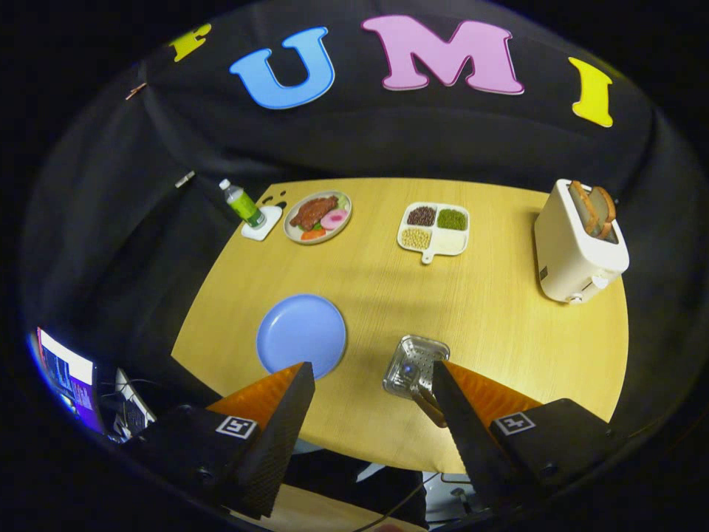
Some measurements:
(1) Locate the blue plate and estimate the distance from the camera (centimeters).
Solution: (301, 334), 47.5cm
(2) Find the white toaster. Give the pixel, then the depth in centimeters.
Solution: (580, 239), 23.0cm
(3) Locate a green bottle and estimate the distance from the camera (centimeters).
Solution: (241, 205), 65.3cm
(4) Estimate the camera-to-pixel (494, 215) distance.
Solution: 51.3cm
